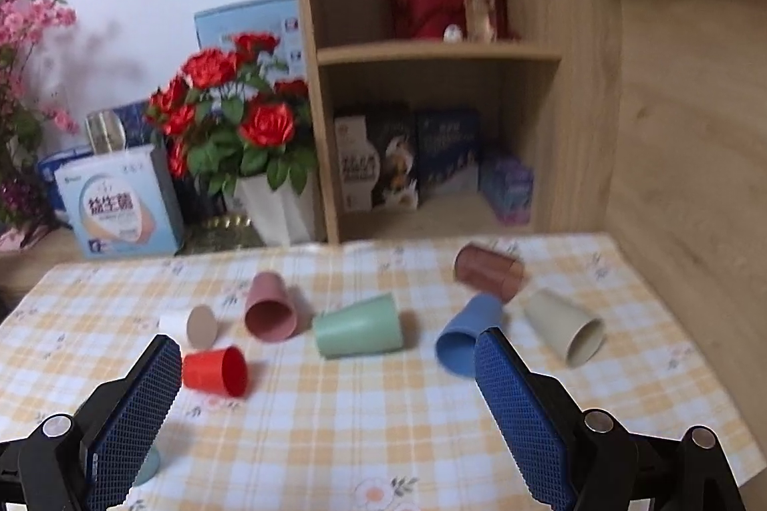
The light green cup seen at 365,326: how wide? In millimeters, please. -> 64 mm
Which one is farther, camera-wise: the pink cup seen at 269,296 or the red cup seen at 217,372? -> the pink cup
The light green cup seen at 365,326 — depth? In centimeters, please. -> 49.0 cm
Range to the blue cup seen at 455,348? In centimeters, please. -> 48.1 cm
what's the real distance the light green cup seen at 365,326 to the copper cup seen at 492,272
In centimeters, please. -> 21.2 cm
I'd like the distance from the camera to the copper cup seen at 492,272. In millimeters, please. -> 560 mm
